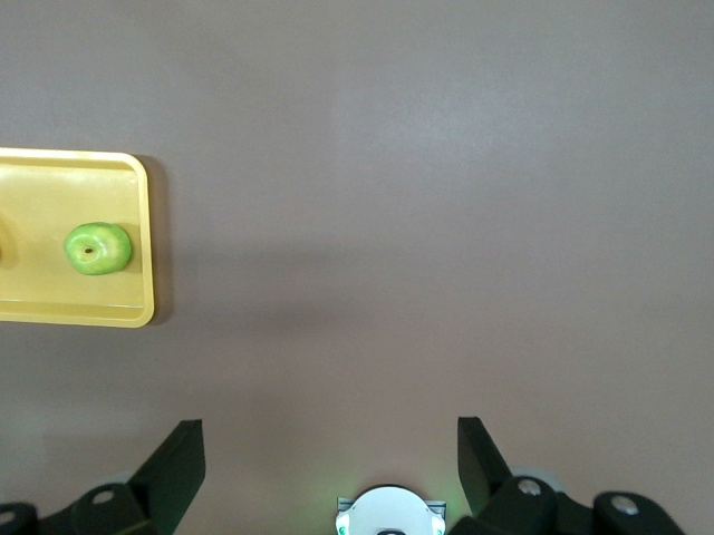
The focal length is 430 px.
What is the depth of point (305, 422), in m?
0.725
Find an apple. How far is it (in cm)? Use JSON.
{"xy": [97, 247], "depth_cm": 61.1}
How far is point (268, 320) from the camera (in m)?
0.689
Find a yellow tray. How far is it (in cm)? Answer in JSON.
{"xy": [52, 190], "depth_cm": 66.1}
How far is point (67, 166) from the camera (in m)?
0.649
